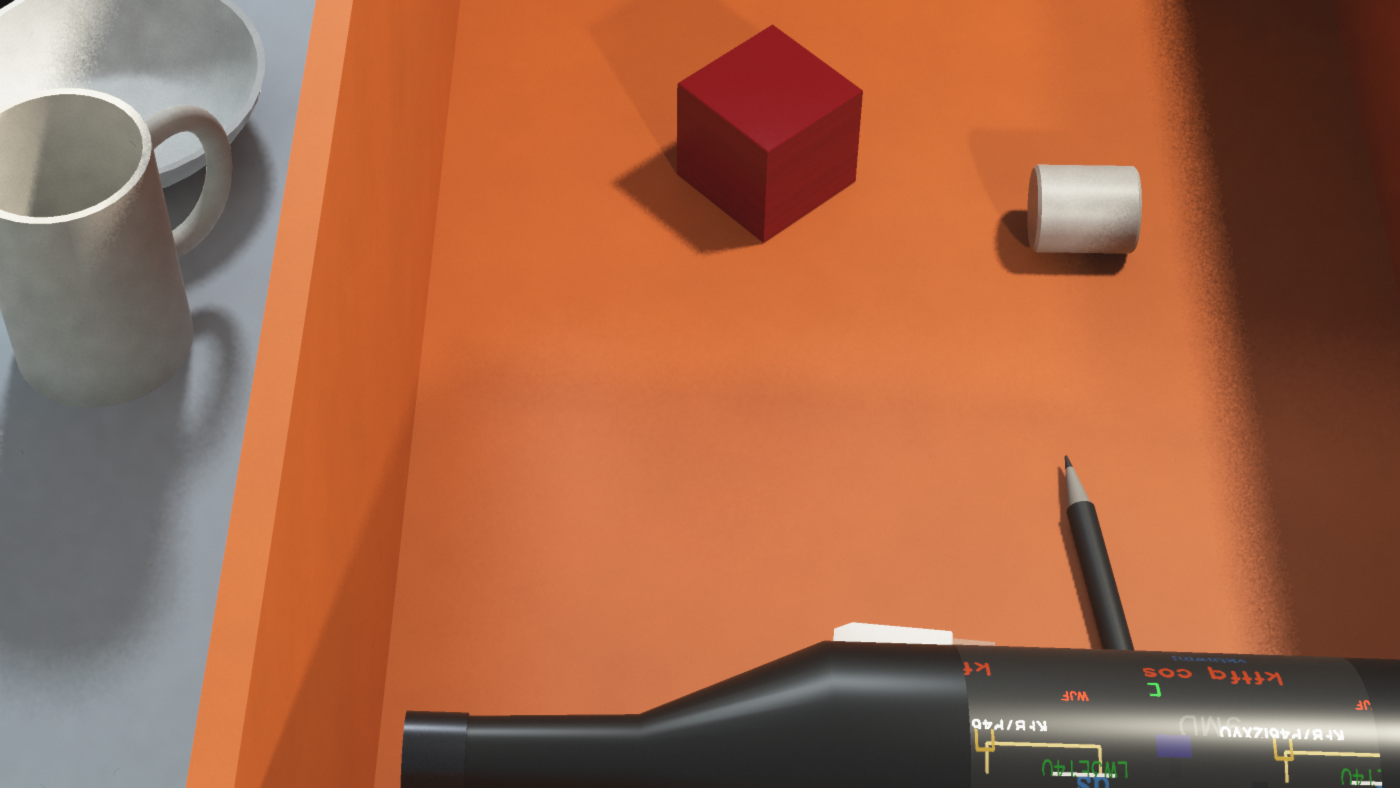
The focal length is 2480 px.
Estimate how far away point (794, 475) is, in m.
0.905
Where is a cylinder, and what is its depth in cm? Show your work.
Pixel: (1084, 209)
Endpoints: (1027, 208), (1141, 209)
Size in the image = sqrt((1141 - 1027)**2 + (209 - 208)**2) = 114 px
Physical size ~ 4.3 cm
Distance = focal length * physical size / size in the image = 2480 * 4.3 / 114 = 93.5 cm
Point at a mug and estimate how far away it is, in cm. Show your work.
Pixel: (102, 260)
Endpoints: (115, 404), (116, 98)
Size in the image = sqrt((116 - 115)**2 + (404 - 98)**2) = 306 px
Physical size ~ 11.6 cm
Distance = focal length * physical size / size in the image = 2480 * 11.6 / 306 = 94.0 cm
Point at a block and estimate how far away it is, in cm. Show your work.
Pixel: (768, 132)
Endpoints: (689, 183), (846, 79)
Size in the image = sqrt((846 - 689)**2 + (183 - 79)**2) = 188 px
Physical size ~ 7.8 cm
Distance = focal length * physical size / size in the image = 2480 * 7.8 / 188 = 102.9 cm
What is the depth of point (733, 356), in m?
0.941
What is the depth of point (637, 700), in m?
0.843
